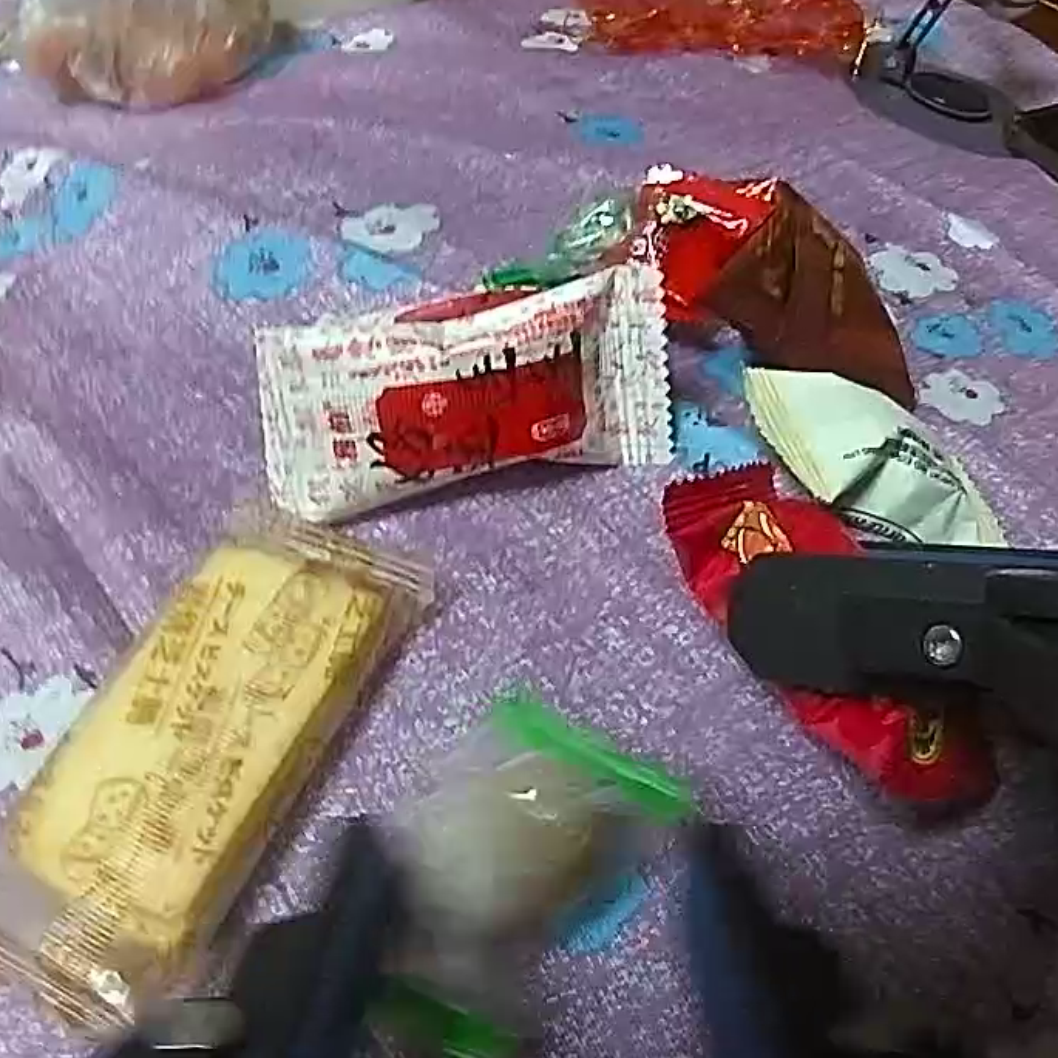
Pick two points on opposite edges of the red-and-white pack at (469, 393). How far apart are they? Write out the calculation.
Actual size ≈ 7.4 cm
Endpoints: (264, 429), (665, 360)
Apparent size = √((665 − 264)² + (429 − 360)²) = 407 px
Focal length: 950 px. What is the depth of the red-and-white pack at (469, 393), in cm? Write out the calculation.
Depth = focal length × actual size / apparent size = 950 × 7.4 / 407 = 17.3 cm
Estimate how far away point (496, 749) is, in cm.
14.2
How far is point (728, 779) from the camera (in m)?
0.143
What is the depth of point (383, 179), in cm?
24.8
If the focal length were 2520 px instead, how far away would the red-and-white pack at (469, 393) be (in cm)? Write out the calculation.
Depth = focal length × actual size / apparent size = 2520 × 7.4 / 407 = 45.8 cm
